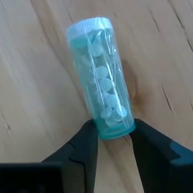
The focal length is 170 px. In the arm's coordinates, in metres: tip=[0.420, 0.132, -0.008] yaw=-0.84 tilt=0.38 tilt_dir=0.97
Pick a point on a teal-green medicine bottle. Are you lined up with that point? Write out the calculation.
Teal-green medicine bottle: pixel (99, 81)
Going straight down, the gripper lands at: (117, 126)
Gap right in the picture ≈ -0.009 m
Gap up in the picture ≈ 0.026 m
Picture right, in the arm's axes = (cos(yaw), sin(yaw)) = (cos(-0.84), sin(-0.84)) = (0.667, -0.745)
Picture up, in the arm's axes = (-sin(yaw), cos(yaw)) = (0.745, 0.667)
Move = gap right × picture right + gap up × picture up = -0.009 × (0.667, -0.745) + 0.026 × (0.745, 0.667) = (0.013, 0.024) m
Goal = tip + move = (0.420, 0.132) + (0.013, 0.024) = (0.433, 0.156) m
Length of the move = √(0.013² + 0.024²) = 0.027 m
Lined up (within 0.02 m)? 0.027 ≥ 0.02, so no
